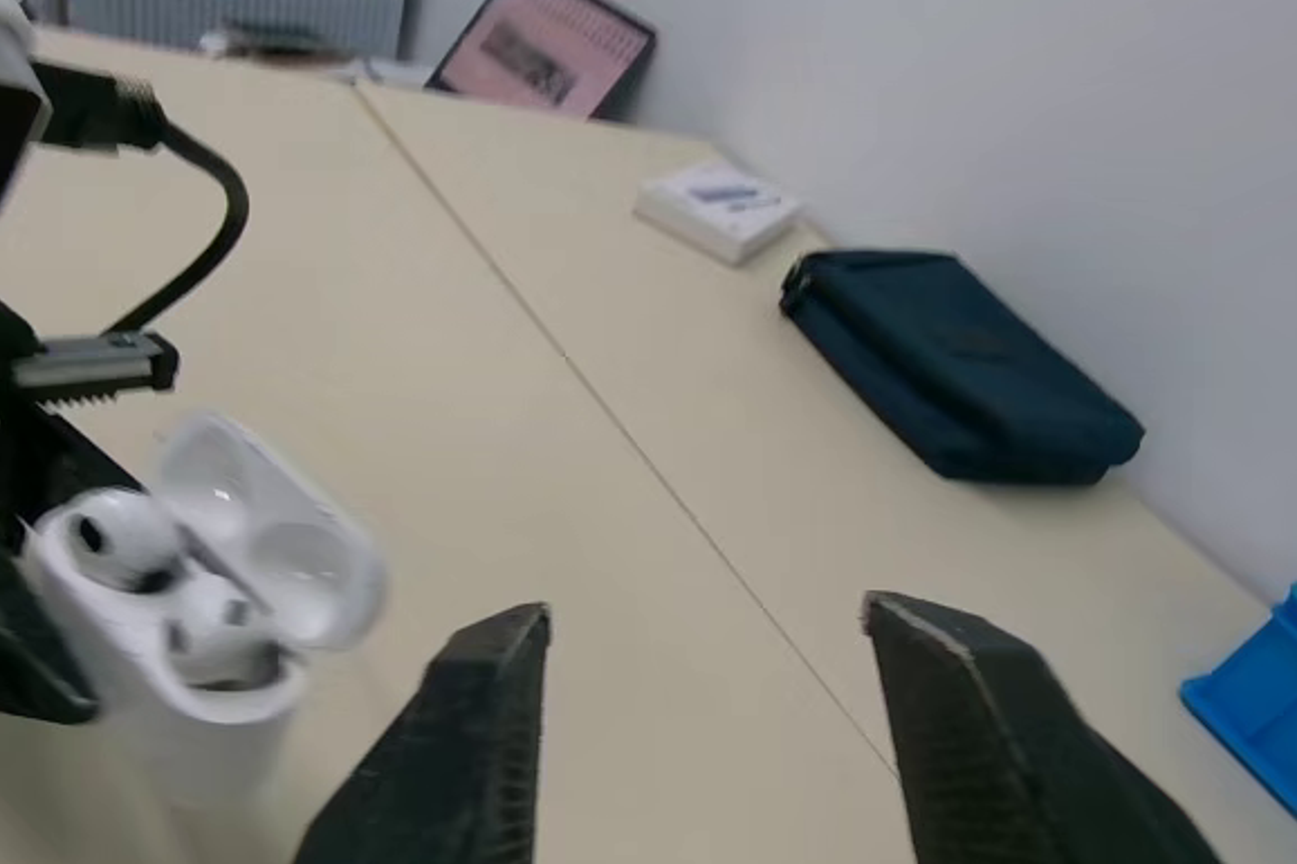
Query: Toward which side of the image, left or right, must the earbud @ (126, 546) move to be horizontally centred?
Result: right
Query: Which horizontal direction should the open-lidded case @ (256, 526) be moved so that it is in the centre of the image, not off to one side?
Result: right
Query: Is the width of the earbud @ (126, 546) too great for fingers that open to 4cm? Return a boolean.
Result: false
